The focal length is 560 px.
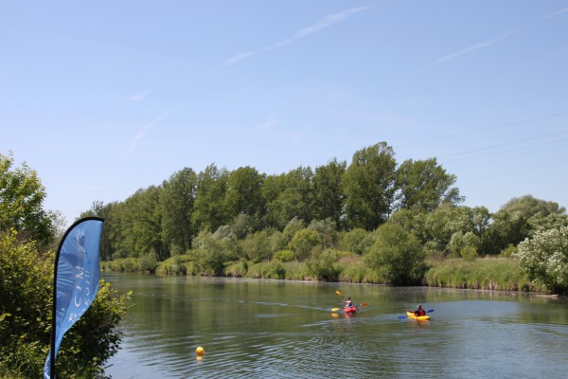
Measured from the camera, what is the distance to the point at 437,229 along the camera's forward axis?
66.6 m

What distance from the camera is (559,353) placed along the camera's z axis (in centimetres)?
2119

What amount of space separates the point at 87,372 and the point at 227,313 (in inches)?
862

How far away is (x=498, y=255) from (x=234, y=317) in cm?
3512

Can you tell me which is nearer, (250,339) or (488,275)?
(250,339)

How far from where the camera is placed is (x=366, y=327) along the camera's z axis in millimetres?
29203

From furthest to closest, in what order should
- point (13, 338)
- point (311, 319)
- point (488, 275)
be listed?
point (488, 275), point (311, 319), point (13, 338)

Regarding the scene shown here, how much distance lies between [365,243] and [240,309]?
36190mm

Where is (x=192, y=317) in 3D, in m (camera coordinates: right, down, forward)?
(-5.50, 7.72, 33.56)

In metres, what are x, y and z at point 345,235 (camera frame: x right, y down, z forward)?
(8.53, 6.41, 77.94)

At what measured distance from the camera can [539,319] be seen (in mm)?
29438

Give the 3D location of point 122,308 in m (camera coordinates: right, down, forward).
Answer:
(-4.74, 3.49, 16.38)

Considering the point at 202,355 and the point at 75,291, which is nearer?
the point at 75,291

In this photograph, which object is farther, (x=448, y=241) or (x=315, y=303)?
(x=448, y=241)

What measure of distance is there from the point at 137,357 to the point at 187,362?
230cm

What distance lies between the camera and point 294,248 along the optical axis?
77812mm

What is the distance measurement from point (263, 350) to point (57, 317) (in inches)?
561

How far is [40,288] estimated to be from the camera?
590 inches

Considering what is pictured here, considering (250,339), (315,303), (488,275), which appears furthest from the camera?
(488,275)

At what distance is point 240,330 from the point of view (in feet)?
92.8

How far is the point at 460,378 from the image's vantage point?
17797mm

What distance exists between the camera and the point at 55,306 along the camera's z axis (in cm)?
975

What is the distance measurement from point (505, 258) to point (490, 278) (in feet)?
14.1
